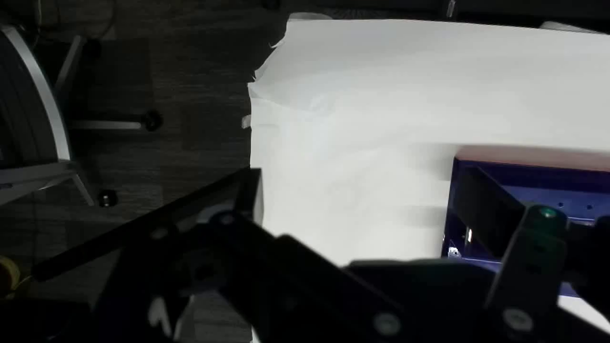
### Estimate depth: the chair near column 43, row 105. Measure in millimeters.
1153

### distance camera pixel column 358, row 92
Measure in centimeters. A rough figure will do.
38

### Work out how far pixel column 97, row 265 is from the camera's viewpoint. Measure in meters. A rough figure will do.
1.66

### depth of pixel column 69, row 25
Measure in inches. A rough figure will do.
57

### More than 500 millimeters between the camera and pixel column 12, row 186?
yes

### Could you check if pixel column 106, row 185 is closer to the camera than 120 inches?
yes

